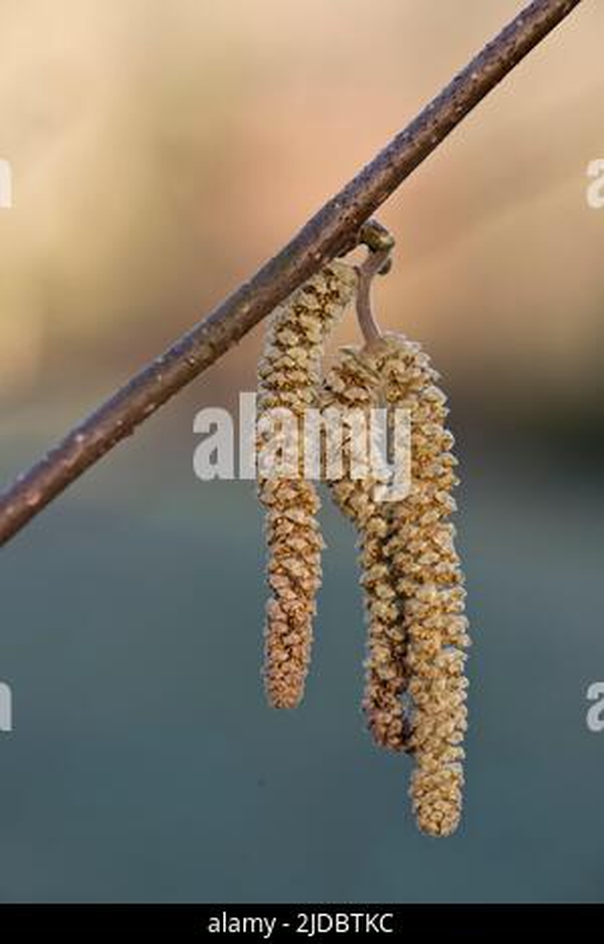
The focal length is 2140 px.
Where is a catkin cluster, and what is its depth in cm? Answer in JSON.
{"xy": [383, 536], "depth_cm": 21.8}
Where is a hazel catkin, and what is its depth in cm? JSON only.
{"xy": [294, 488], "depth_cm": 21.5}
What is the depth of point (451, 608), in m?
0.214
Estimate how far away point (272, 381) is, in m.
0.213
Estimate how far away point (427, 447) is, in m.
0.215
